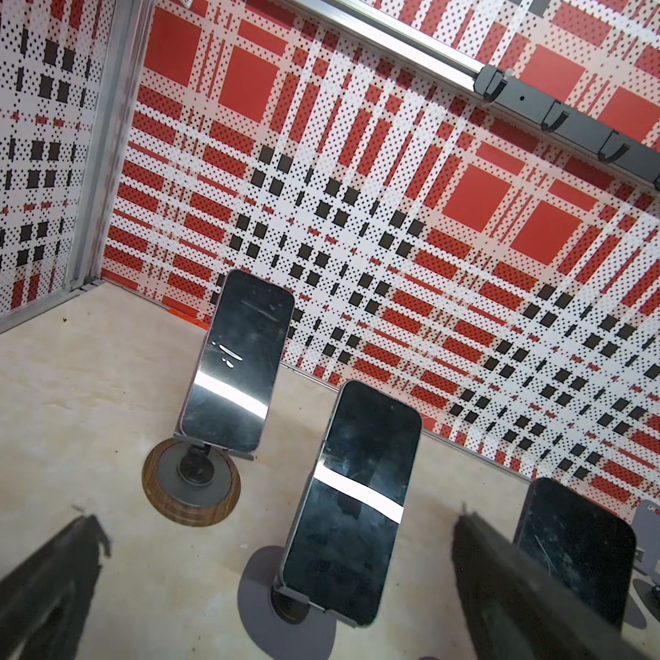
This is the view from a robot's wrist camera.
Input: From the camera's view, to catch the glossy phone near (x=226, y=406) before it topples sideways into the dark phone near (x=347, y=523), put the support on its right or left side?
Output: Right
Input: Packing a shelf left to right in the order shown in the photo, does the glossy phone near (x=226, y=406) go in after or before the dark phone near (x=347, y=523)?
Output: Before
